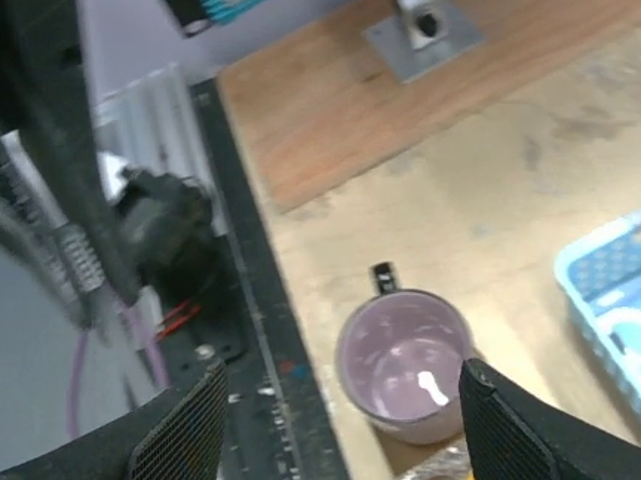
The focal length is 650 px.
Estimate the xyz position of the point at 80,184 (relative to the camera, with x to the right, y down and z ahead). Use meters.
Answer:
(-0.072, -0.017, 0.196)

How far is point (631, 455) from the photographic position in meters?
0.081

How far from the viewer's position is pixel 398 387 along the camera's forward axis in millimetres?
491

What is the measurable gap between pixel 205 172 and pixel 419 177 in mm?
236

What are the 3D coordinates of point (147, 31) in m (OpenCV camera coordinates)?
(-0.202, -0.245, 0.752)

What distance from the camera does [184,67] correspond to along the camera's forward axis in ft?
2.610

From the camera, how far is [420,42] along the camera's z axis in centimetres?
65.2

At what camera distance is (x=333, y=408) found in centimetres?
53.5

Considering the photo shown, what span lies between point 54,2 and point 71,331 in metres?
0.522

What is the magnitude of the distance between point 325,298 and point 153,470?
0.497m

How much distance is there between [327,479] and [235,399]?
0.105 metres

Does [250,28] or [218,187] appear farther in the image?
[250,28]

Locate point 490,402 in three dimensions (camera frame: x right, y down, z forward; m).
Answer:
(0.030, 0.028, 0.113)

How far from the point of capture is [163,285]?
589mm

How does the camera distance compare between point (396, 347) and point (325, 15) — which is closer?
point (396, 347)

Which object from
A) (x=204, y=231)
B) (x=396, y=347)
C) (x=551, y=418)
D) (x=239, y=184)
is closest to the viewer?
(x=551, y=418)

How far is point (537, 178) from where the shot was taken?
0.576 m

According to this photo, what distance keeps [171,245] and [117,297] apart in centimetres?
31.9

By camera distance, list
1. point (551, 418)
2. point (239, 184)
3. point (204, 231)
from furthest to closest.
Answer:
1. point (239, 184)
2. point (204, 231)
3. point (551, 418)

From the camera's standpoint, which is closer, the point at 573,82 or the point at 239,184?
the point at 573,82

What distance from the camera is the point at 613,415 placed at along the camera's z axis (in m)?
0.465

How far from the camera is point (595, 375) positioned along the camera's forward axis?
0.482 metres

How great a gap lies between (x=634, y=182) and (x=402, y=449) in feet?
0.991
